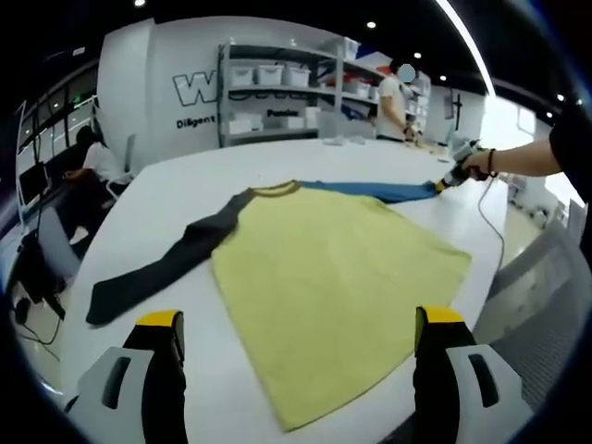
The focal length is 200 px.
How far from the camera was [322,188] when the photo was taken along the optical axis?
18.71 inches

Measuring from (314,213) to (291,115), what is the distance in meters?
2.86

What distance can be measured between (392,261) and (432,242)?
0.369 feet

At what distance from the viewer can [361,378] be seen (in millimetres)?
127

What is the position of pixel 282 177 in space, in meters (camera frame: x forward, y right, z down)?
(0.555, -0.051, -0.128)

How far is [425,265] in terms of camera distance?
0.25m

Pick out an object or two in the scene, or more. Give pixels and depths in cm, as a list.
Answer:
- garment (333,277): 23.7 cm

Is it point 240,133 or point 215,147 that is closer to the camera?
point 240,133

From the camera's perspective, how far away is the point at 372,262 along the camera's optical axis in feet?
0.85

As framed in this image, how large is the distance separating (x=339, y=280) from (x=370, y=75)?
141.97 inches

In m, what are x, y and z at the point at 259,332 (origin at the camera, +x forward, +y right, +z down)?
(0.171, -0.041, 0.110)

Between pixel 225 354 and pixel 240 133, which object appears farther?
pixel 240 133

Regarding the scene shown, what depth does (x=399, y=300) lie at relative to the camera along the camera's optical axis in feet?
0.66

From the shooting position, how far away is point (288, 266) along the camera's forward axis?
25.1 centimetres

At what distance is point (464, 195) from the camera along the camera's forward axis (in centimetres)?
52.9

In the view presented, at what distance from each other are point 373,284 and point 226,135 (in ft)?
6.86

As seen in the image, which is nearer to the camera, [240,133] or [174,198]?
[174,198]

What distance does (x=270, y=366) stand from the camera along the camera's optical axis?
5.50 inches
